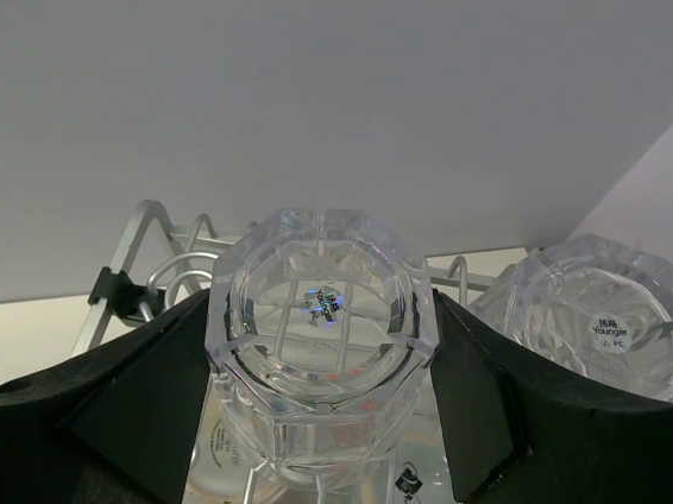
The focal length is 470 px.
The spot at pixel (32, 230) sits 37.7 centimeters from the camera.
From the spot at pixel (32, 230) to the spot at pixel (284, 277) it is 32.9 centimeters.
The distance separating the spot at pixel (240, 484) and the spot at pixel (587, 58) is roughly 33.8 centimeters.
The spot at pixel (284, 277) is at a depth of 14.4 centimeters.
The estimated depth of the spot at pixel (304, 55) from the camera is 26.9 centimeters.
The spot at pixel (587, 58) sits 30.1 centimeters from the camera.
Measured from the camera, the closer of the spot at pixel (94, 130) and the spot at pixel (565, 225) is the spot at pixel (94, 130).
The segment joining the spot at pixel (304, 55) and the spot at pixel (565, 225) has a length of 36.0 centimeters.
